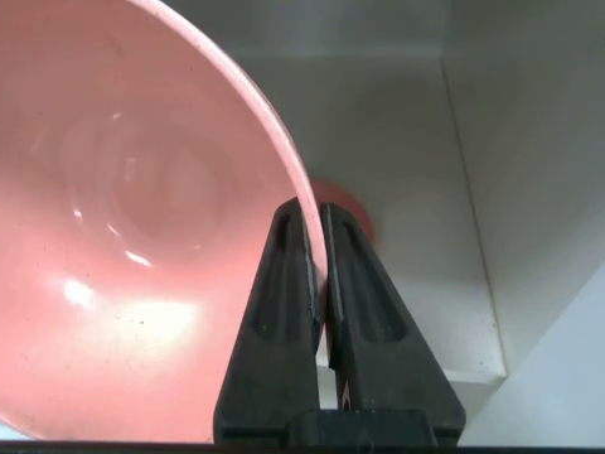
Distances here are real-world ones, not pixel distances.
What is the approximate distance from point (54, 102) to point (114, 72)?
2.8 cm

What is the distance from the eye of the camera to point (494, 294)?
0.353 meters

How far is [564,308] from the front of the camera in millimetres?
236

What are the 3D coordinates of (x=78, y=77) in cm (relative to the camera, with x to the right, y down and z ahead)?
(-7.4, -4.9, 13.3)

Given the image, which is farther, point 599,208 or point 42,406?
point 599,208

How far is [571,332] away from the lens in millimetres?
225

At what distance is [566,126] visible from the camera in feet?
0.774

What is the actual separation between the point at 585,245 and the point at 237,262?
0.587ft

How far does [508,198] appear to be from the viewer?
0.323 metres

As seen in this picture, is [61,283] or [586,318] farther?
[586,318]

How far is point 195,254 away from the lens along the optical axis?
0.161 meters

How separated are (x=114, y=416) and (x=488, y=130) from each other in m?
0.362

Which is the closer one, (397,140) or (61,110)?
(61,110)

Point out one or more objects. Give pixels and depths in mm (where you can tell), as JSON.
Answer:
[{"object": "pink bowl", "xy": [71, 216], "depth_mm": 160}, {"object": "red dish", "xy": [363, 216]}]

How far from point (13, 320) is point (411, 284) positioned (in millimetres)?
304

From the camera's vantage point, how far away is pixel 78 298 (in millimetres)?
163

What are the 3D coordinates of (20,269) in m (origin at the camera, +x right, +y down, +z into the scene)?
(-0.109, 0.016, 0.155)

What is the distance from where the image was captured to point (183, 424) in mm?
142
